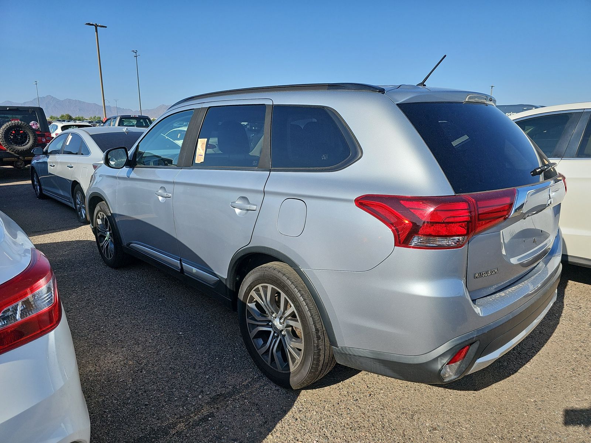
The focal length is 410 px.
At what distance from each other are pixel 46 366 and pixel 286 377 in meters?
1.41

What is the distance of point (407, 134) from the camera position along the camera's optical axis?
78.3 inches

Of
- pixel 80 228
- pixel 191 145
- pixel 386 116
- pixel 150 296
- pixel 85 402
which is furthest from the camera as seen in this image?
pixel 80 228

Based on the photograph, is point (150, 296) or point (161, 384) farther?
point (150, 296)

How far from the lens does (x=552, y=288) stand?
250 centimetres

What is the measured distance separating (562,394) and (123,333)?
10.4 ft

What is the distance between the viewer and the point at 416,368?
1969 millimetres

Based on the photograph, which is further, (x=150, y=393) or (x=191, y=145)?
(x=191, y=145)

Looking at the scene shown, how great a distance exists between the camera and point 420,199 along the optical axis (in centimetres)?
185

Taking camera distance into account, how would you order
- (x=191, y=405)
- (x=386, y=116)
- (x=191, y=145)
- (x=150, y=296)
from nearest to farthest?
1. (x=386, y=116)
2. (x=191, y=405)
3. (x=191, y=145)
4. (x=150, y=296)

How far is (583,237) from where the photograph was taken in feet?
12.1

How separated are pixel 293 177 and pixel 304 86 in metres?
0.63

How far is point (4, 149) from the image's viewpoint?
11.7 m

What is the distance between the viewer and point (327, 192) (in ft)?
6.98

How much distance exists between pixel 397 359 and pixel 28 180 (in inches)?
569

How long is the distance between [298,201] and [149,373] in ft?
5.29

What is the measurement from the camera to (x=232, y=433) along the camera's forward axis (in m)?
2.24

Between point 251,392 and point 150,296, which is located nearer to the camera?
point 251,392

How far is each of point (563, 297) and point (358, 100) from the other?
9.97 ft

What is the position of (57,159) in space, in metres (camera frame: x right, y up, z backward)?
(-4.41, 1.15, -7.57)

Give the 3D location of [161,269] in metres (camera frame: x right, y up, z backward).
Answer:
(-1.20, -0.43, -3.65)

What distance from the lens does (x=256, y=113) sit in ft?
9.32

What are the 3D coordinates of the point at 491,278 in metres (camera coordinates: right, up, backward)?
(0.97, -0.28, -2.04)
